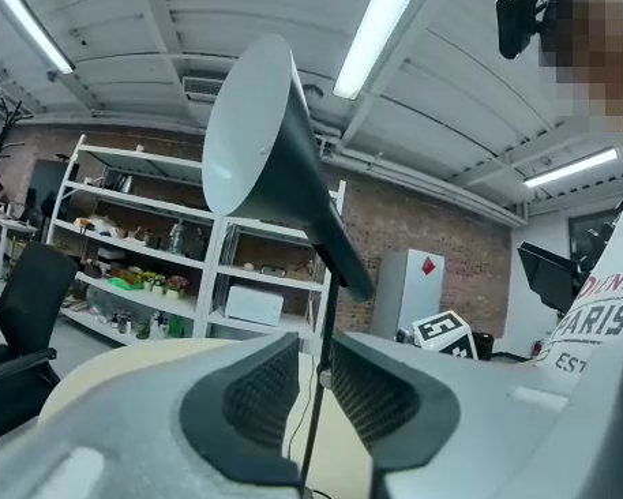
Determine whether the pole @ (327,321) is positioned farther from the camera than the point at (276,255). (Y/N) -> N
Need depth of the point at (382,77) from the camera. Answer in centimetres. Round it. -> 124cm
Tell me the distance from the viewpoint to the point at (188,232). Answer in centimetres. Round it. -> 206cm
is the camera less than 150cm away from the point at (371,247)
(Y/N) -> N
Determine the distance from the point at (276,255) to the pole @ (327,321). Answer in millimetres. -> 2044mm
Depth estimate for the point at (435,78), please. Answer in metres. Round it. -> 1.25m
